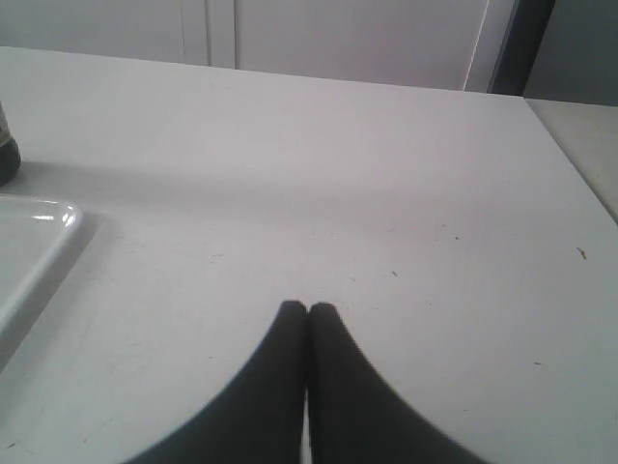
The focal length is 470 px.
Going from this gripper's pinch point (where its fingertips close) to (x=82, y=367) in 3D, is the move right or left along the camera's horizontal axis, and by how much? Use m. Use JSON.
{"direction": "left", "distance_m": 0.134}

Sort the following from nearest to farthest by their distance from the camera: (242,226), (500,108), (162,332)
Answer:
(162,332)
(242,226)
(500,108)

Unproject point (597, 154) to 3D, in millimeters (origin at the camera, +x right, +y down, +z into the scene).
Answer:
(340, -68, 565)

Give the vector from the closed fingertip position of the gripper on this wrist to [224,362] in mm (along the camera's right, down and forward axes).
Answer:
(-51, 62, 177)

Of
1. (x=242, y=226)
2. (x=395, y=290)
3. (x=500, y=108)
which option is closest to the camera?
(x=395, y=290)

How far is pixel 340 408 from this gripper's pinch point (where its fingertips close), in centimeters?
4.8

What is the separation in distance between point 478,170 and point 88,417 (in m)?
0.421

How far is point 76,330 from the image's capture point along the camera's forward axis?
1.015 feet

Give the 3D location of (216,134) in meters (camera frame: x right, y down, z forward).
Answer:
(-0.102, -0.087, 0.537)

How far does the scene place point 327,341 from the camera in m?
0.095

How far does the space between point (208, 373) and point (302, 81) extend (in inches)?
19.33

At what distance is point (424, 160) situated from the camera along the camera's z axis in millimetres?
520

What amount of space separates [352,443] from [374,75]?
3.661ft

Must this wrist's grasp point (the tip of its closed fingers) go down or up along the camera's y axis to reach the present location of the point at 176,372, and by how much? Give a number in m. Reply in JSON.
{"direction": "down", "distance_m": 0.065}

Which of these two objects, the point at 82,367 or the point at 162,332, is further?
the point at 162,332

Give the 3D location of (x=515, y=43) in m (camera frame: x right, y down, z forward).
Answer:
(0.444, -0.360, 1.027)

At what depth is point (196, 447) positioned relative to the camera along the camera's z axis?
6.0 centimetres

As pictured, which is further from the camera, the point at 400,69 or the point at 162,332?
the point at 400,69

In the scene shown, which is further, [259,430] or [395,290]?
[395,290]

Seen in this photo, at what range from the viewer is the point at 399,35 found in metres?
1.060

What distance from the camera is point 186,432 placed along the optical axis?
0.215 feet

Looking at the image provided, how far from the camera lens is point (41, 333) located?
305 millimetres

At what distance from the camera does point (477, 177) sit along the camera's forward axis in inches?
19.67

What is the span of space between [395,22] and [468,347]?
0.888m

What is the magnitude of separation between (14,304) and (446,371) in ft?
0.933

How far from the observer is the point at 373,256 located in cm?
38.7

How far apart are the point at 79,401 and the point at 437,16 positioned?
3.331 feet
